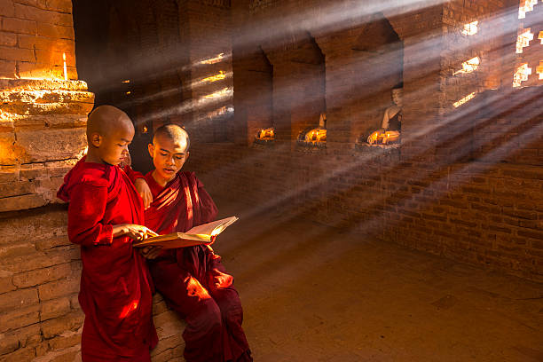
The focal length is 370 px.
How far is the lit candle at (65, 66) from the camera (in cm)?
253.5
